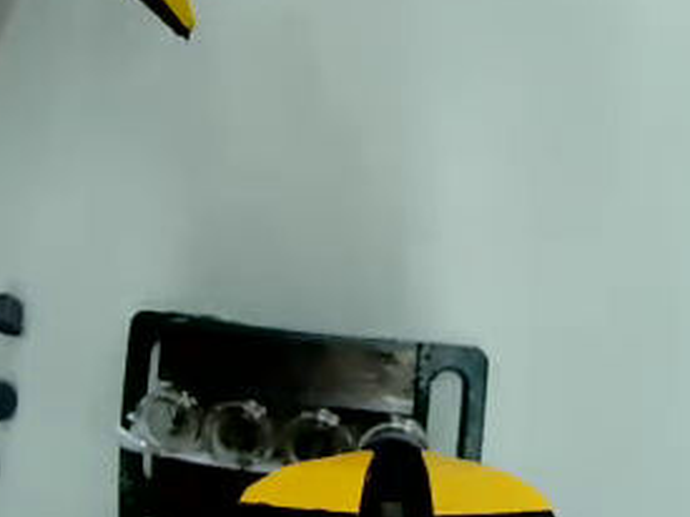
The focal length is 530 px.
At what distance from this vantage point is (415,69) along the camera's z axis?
0.717 ft

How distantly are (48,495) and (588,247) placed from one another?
25.5 centimetres

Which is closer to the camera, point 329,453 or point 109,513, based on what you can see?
point 329,453

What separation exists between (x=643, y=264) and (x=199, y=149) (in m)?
0.19

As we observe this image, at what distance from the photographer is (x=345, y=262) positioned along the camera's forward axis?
0.20 meters

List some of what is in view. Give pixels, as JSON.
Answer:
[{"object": "small dark rubber stopper", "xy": [395, 447]}]

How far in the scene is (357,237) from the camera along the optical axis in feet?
0.68

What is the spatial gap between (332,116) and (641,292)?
149 millimetres

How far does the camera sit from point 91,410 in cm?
19.9

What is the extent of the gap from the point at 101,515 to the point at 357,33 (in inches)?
9.37

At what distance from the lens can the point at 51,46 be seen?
0.754 ft

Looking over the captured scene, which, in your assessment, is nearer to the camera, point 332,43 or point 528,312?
point 528,312

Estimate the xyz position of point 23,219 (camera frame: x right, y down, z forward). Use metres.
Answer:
(-0.148, -0.014, 0.214)

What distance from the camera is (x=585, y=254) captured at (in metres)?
0.20

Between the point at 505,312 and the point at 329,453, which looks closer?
the point at 329,453

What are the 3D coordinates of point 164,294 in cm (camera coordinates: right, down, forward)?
(-7.2, 1.5, 20.6)

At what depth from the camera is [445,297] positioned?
0.661ft

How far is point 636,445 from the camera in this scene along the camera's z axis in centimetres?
18.7
